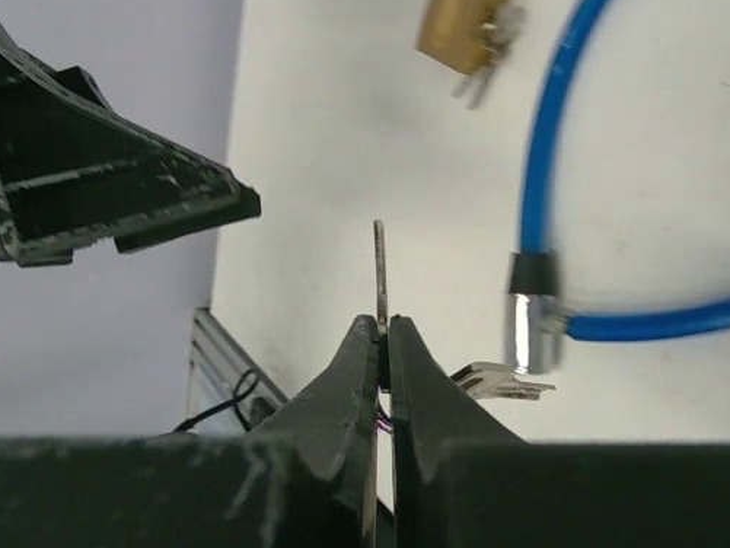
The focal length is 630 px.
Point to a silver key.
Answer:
(381,270)

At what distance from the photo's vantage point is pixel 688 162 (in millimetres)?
254

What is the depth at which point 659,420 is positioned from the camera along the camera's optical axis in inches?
10.57

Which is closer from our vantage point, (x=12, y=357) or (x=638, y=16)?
(x=638, y=16)

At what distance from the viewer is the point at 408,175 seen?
0.421 metres

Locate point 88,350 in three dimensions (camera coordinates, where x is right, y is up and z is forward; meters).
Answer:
(-0.337, -0.091, 0.773)

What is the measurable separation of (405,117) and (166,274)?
483 mm

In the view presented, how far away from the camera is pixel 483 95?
358 mm

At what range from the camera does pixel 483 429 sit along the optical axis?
80 mm

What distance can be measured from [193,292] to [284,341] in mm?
288

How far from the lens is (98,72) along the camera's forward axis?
68.5 cm

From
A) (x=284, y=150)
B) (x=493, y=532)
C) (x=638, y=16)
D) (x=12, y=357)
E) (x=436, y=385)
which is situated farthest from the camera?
(x=12, y=357)

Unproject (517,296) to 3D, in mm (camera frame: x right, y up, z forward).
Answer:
(75, -10, 307)

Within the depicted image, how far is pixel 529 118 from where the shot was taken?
1.078 feet

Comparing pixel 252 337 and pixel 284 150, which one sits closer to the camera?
pixel 284 150

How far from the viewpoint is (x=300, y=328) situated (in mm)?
561

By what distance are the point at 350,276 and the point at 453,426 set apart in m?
0.405

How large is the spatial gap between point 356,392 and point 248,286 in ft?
1.894
